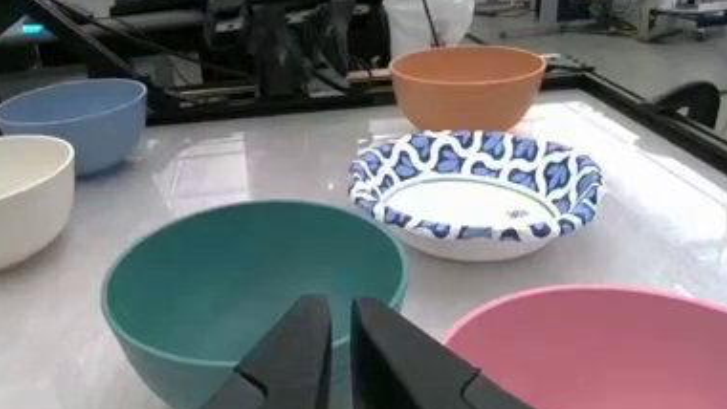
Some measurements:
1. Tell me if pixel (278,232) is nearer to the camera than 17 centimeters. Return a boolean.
False
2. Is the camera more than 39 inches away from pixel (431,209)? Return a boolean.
False
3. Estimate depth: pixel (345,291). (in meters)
About 0.339 meters
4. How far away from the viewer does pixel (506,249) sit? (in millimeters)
About 409 millimeters
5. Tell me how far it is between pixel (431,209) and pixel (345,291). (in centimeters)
About 16.2 centimeters
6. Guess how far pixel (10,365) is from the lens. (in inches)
About 13.7 inches
